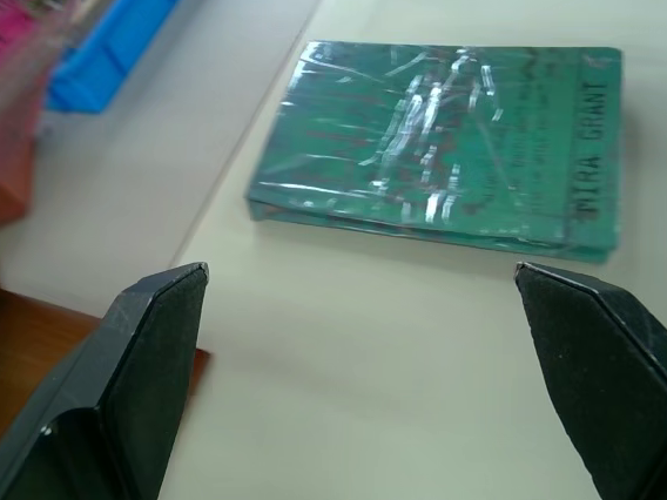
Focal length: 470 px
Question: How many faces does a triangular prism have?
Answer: Five faces

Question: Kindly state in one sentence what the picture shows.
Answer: The picture shows a shiny green book resting on a light-coloured surface, viewed from between the two dark fingers of a gripper.

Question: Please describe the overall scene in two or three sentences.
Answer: A green book with a glossy, reflective cover lies flat on a pale surface, in front of two dark gripper fingers. To the left, beyond the edge of that surface, there are blurry blue, pink and orange-red objects. A brown area is also visible at the lower left.

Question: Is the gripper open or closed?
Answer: The gripper is open.

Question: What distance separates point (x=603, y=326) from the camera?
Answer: 74 mm

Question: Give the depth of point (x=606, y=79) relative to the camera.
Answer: 314 mm

